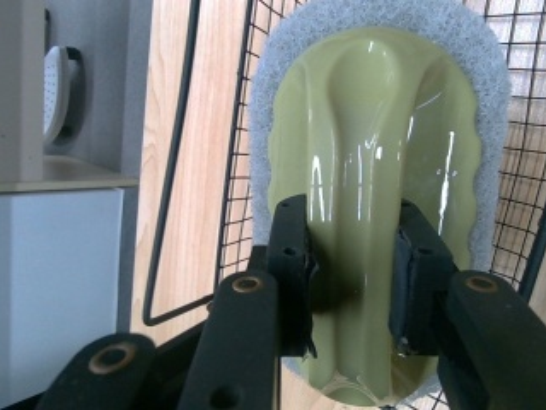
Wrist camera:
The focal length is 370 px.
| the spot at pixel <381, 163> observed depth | 8 cm. |
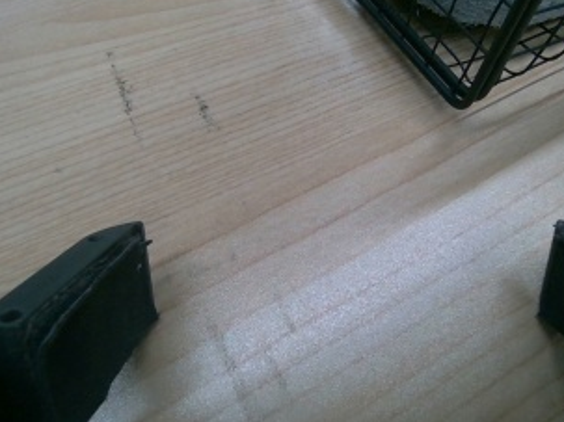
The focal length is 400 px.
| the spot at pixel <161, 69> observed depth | 14 cm. |
